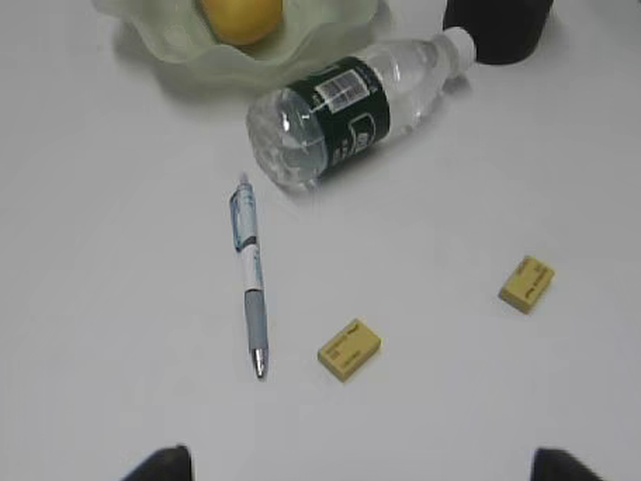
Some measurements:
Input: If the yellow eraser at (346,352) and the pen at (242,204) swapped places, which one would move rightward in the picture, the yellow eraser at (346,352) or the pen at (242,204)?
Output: The pen.
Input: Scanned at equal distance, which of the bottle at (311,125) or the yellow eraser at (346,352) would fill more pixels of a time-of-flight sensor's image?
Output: The bottle.
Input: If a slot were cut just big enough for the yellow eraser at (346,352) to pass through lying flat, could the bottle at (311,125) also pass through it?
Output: No.
